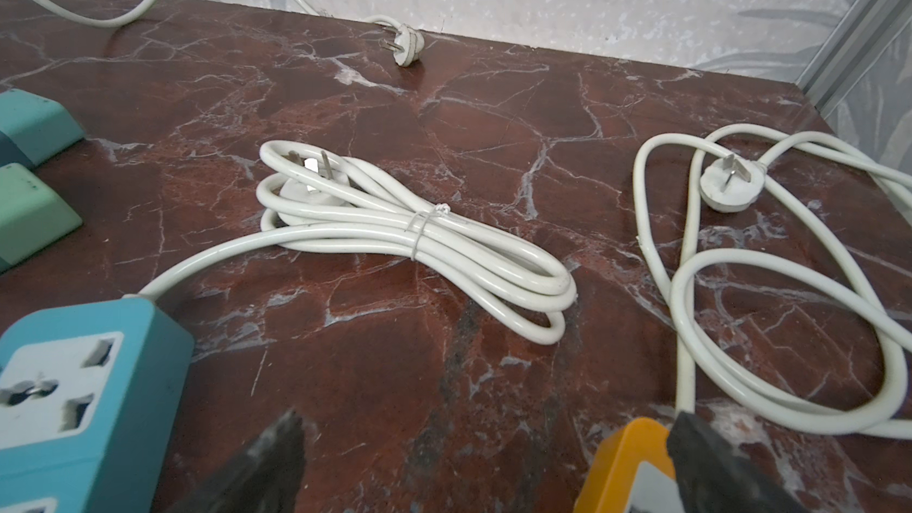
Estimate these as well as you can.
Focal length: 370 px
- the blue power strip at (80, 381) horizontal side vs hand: left
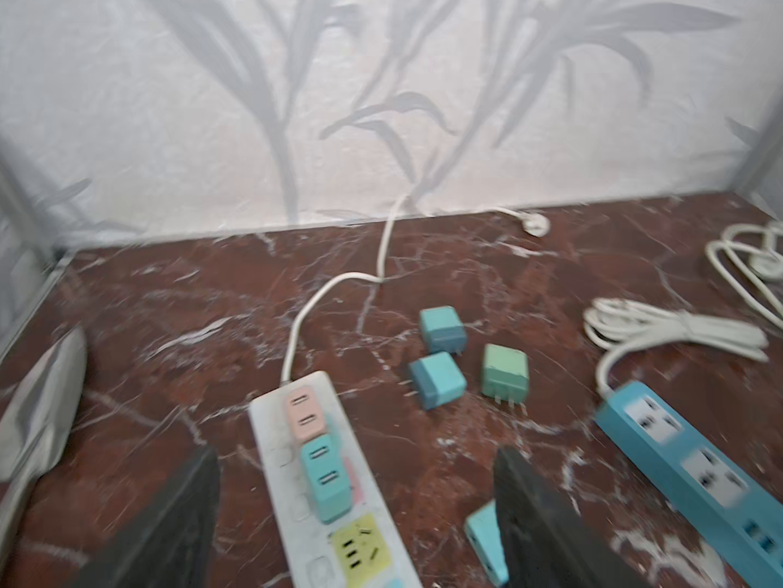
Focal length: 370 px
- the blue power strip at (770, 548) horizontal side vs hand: right
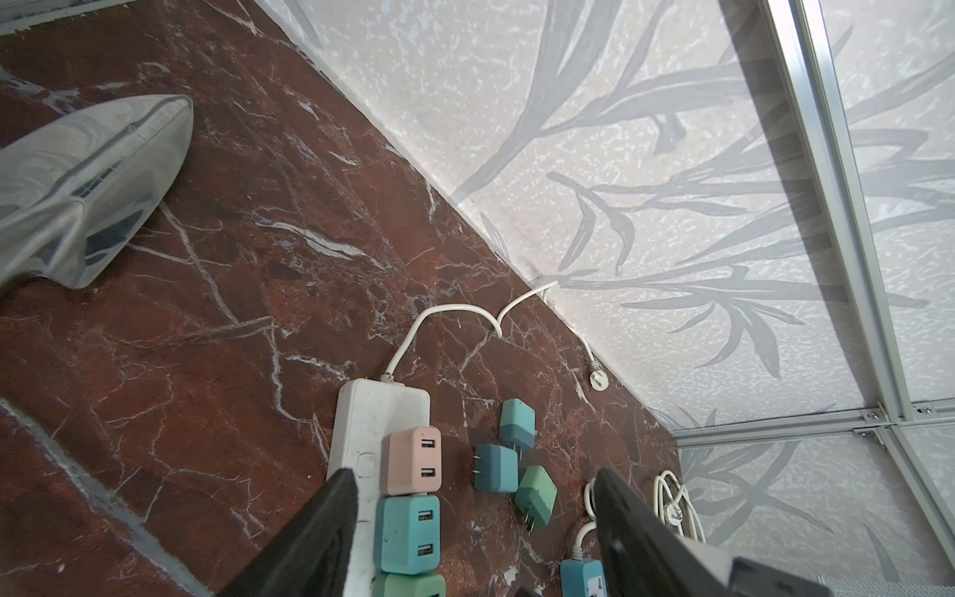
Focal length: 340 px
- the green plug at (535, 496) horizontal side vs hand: right
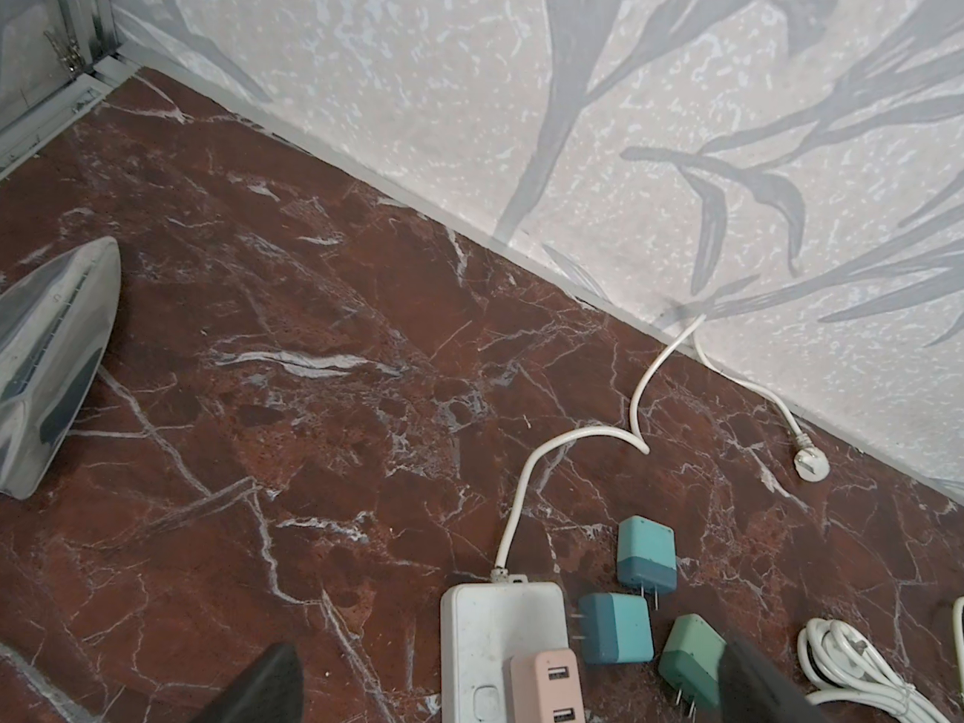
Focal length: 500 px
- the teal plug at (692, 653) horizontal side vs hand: right
